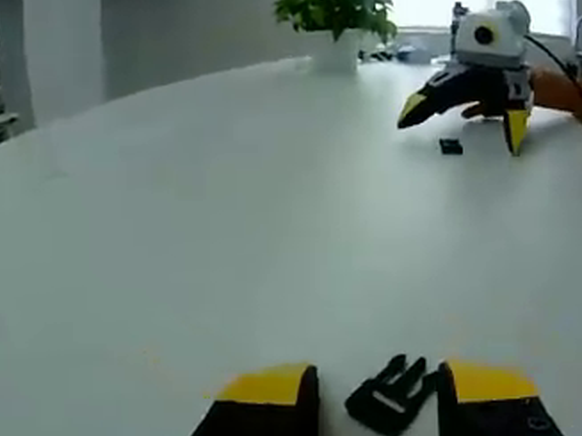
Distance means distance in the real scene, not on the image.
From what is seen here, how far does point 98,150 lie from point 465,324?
480mm

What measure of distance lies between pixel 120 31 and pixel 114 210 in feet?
10.656

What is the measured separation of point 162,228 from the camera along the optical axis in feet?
0.797

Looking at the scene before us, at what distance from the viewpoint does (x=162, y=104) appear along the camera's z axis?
2.424 ft

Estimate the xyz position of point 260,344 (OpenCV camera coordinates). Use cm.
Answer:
(-1.3, 5.0, 14.5)

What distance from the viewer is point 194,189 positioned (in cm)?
29.9

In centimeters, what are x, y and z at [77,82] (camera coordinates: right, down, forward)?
(-162.3, -92.9, 233.1)

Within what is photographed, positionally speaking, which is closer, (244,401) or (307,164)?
(244,401)

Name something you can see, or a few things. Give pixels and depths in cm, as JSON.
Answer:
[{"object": "white worktop", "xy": [136, 244], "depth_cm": 22.6}]

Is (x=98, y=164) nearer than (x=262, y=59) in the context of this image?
Yes

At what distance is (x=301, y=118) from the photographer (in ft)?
1.616

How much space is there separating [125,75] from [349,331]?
3.408 meters

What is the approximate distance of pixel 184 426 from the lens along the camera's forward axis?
0.364 feet

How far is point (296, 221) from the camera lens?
0.234 m

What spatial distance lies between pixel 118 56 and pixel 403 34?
7.685ft

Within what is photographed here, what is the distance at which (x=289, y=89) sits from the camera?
739 millimetres

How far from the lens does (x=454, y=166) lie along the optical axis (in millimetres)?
293

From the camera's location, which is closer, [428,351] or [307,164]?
[428,351]
